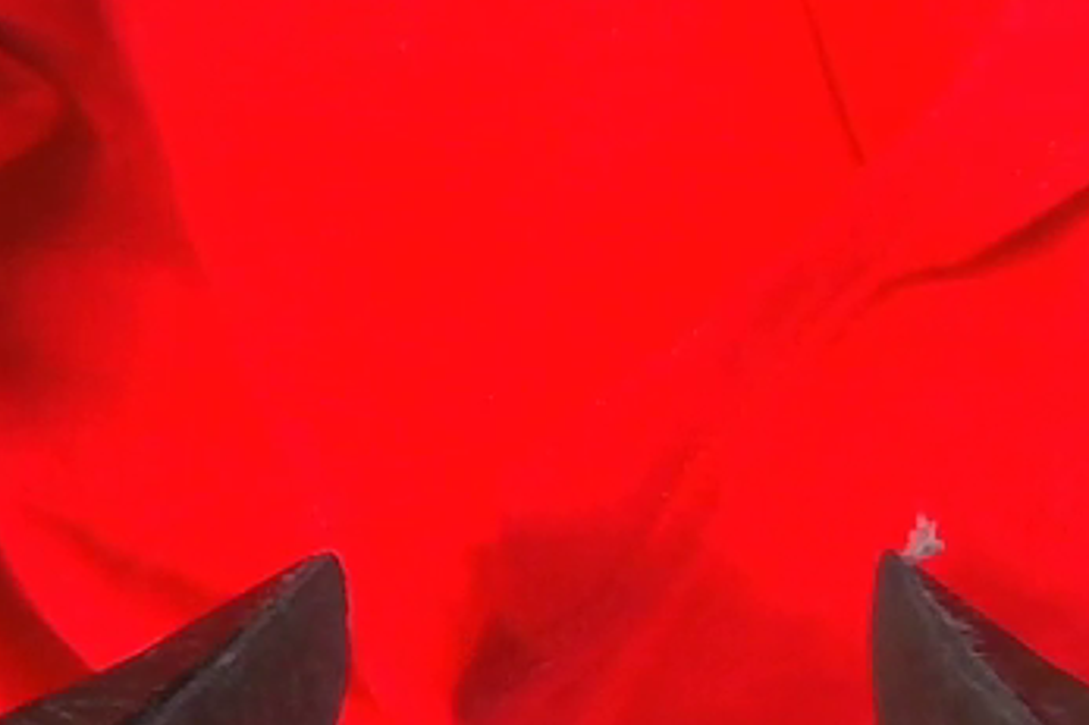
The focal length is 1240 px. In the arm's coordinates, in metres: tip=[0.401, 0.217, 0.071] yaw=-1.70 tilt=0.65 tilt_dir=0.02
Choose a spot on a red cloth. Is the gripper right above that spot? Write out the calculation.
Red cloth: at (563, 152)
Going straight down, the gripper lands at: (632, 520)
Gap right in the picture ≈ -0.010 m
Gap up in the picture ≈ 0.051 m
Picture right, in the arm's axes = (cos(yaw), sin(yaw)) = (cos(-1.70), sin(-1.70)) = (-0.129, -0.992)
Picture up, in the arm's axes = (-sin(yaw), cos(yaw)) = (0.992, -0.129)
Move = gap right × picture right + gap up × picture up = -0.010 × (-0.129, -0.992) + 0.051 × (0.992, -0.129) = (0.052, 0.003) m
Target = tip + move = (0.401, 0.217) + (0.052, 0.003) = (0.453, 0.220) m
Distance to move = √(0.052² + 0.003²) = 0.052 m
Lined up (within 0.02 m)? 0.052 ≥ 0.02, so no
